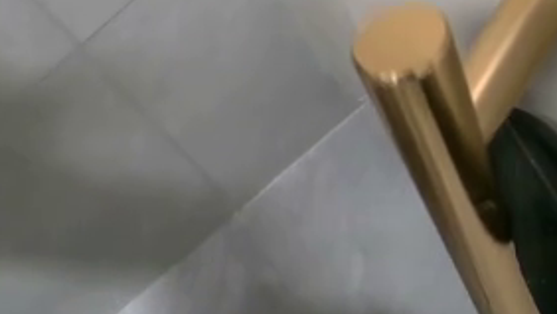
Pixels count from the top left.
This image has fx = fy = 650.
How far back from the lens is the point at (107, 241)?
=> 80.9 centimeters.
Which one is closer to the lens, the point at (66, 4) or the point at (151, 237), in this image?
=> The point at (66, 4).
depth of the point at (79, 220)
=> 75.9 centimeters.
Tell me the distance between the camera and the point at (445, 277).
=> 79.4 centimeters.
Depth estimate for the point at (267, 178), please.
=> 86.9 centimeters.
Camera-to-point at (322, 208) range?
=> 88.4 centimeters.
